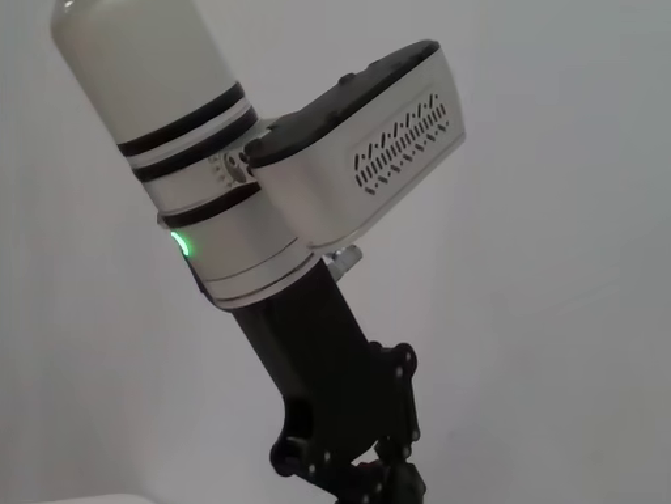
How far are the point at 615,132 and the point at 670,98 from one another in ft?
0.123

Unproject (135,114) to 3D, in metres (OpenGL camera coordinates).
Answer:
(-0.083, 0.057, -0.332)

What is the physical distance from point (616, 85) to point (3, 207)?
969 millimetres

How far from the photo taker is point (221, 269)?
1.164ft

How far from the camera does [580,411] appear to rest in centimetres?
48.1

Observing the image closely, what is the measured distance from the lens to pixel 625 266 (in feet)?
1.523

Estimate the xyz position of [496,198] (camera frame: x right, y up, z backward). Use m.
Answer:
(0.110, 0.037, -0.538)

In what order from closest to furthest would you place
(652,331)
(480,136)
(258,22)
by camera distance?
(652,331) → (480,136) → (258,22)

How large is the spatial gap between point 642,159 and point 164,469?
59.0 cm

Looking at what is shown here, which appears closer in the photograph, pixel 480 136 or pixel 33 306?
pixel 480 136

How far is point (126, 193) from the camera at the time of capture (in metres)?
0.922

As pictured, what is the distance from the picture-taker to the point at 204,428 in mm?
789

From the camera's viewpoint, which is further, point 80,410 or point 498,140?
point 80,410

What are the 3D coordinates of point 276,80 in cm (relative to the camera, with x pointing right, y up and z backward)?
(-5.4, 15.7, -72.4)

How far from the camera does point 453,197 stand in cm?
56.6

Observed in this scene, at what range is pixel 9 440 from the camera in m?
1.139

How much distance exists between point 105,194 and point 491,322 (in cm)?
57.9

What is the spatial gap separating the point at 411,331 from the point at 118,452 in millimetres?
469

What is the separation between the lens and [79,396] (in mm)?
991

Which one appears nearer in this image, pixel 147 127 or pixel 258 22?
pixel 147 127

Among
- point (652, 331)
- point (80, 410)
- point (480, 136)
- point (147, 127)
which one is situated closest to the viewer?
point (147, 127)

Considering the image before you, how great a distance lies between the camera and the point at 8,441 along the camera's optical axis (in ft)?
3.748

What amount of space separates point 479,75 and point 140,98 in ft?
0.969
